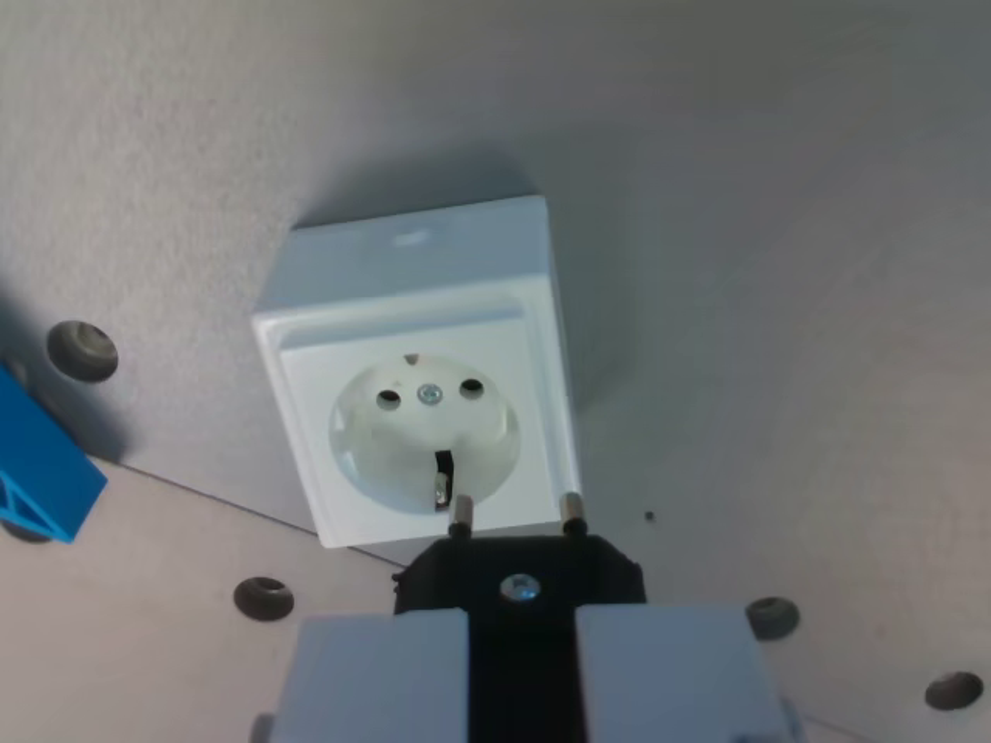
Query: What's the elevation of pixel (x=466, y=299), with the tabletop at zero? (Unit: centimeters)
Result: It's 4.5 cm up.
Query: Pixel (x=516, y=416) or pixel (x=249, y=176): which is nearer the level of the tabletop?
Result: It's pixel (x=249, y=176).
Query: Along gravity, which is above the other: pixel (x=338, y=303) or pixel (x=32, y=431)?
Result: Pixel (x=338, y=303) is higher.
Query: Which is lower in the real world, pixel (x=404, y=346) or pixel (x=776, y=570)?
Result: Pixel (x=776, y=570) is lower.
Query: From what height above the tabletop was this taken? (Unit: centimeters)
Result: The camera is at 21.4 cm.
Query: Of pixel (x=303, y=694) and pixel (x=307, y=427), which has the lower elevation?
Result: Pixel (x=307, y=427) is lower.
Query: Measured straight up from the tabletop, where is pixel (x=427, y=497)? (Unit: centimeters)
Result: Its height is 4.4 cm.
